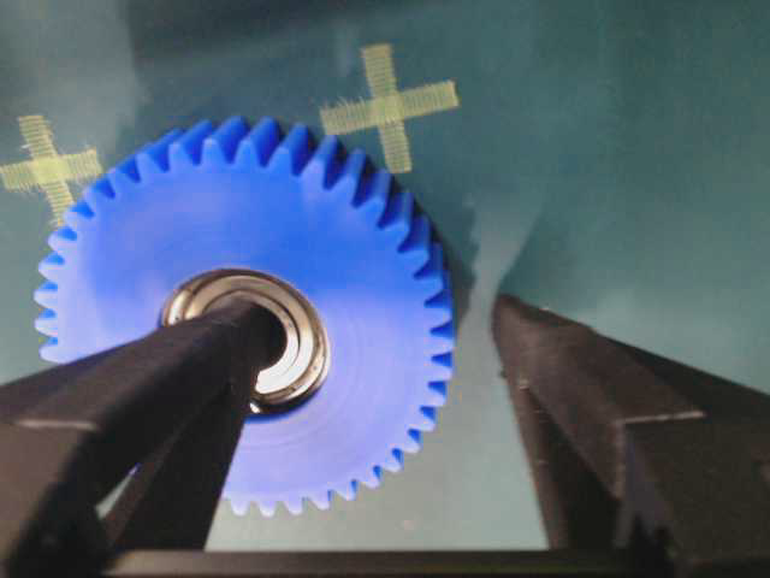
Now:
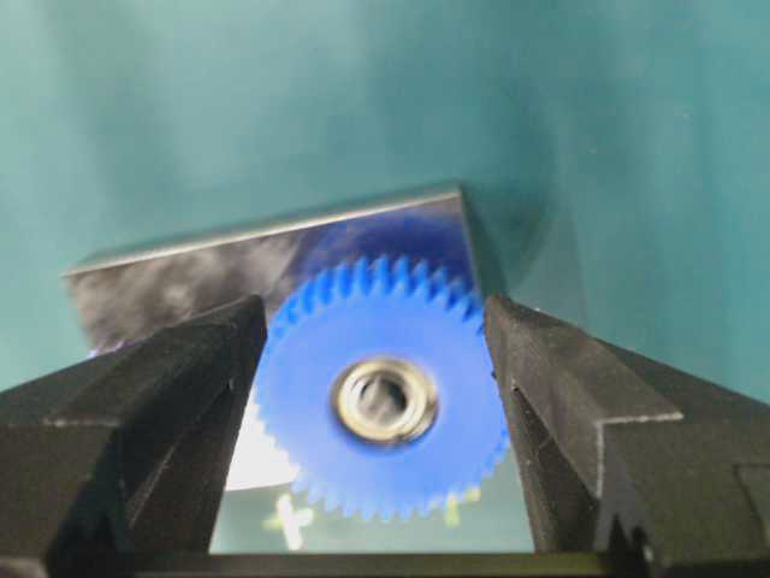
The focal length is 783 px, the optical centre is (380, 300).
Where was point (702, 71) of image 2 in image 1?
out of view
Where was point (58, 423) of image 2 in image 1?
on the gripper
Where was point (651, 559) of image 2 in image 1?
on the gripper
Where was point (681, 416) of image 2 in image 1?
on the gripper
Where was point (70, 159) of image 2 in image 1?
out of view
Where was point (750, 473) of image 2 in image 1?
on the gripper
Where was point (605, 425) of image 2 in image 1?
on the gripper
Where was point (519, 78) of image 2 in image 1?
out of view
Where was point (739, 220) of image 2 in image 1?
out of view
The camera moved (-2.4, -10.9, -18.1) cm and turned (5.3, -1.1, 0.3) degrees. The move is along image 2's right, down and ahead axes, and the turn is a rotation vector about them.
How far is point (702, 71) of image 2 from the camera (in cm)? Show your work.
In image 1: out of view, so can't triangulate
Depth by eye ~ 27.2 cm
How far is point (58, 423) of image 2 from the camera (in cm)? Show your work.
In image 1: it moves with the camera, so can't triangulate
Depth by eye ~ 8.8 cm
